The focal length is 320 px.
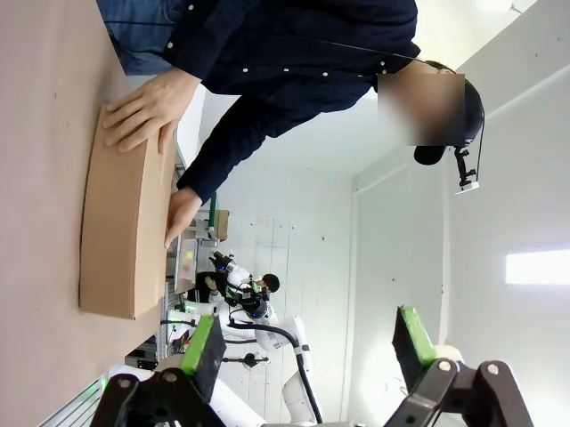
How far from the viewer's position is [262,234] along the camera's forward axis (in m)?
3.303

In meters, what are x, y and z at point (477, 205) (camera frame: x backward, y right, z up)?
(-1.759, 1.193, 0.082)

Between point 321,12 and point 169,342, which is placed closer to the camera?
point 321,12

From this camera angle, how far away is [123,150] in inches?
18.23

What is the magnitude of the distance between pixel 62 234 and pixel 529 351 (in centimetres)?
189.5

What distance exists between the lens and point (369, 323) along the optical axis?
9.960 ft

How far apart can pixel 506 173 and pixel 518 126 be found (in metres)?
0.282

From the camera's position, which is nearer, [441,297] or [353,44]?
[353,44]

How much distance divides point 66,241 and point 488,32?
3.117 metres

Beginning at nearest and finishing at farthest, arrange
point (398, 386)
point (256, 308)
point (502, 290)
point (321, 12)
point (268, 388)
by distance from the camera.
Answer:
point (321, 12)
point (256, 308)
point (502, 290)
point (398, 386)
point (268, 388)

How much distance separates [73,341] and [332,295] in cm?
312.9

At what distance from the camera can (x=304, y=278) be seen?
10.933 feet

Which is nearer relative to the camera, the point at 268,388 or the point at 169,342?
the point at 169,342

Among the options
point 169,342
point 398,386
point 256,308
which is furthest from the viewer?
point 398,386

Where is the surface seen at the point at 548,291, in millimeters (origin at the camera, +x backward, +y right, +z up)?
(-1175, 1282, -356)

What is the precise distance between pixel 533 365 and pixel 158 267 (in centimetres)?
173.6

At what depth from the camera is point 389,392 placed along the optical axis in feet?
8.130

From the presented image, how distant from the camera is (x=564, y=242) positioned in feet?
3.640

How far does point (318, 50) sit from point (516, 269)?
5.084 feet

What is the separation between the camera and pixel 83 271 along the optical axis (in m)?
0.439

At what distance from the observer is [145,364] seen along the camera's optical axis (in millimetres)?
1812

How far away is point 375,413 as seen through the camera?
8.611 ft

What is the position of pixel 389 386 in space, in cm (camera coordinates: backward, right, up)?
(-248.6, 92.2, -148.3)
